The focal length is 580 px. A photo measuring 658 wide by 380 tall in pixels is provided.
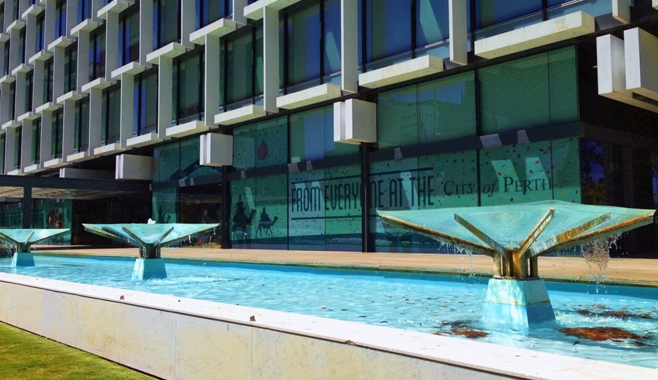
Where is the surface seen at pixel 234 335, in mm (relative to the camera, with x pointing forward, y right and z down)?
(3954, -650, 999)

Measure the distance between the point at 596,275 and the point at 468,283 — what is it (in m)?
1.88

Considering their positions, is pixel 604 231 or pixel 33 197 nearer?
pixel 604 231

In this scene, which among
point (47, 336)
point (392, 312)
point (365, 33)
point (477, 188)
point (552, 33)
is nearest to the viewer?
point (47, 336)

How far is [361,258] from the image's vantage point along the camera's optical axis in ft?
48.5

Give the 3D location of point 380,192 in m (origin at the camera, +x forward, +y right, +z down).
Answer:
(19.06, 1.71, 0.07)

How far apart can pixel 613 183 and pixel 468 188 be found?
12.2 feet

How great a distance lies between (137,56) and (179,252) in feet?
44.5

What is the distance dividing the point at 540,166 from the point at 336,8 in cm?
972

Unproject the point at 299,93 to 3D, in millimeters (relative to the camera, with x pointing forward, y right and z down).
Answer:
(20251, -1028, -3404)

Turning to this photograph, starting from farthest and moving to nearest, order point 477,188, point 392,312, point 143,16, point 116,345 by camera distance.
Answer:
point 143,16 → point 477,188 → point 392,312 → point 116,345

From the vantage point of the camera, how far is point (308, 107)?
21579mm

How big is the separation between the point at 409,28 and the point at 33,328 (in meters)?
14.7

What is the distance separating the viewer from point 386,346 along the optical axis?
311cm

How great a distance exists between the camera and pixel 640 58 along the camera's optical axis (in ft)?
40.1

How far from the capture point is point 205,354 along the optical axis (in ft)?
13.5

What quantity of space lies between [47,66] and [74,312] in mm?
37729

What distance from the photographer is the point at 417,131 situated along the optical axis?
18.1 m

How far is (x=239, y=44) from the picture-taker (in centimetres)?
2471

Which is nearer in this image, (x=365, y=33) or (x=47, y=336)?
(x=47, y=336)

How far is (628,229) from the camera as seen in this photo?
576 cm

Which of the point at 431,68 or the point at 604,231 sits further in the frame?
the point at 431,68

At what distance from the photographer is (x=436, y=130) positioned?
17567 millimetres
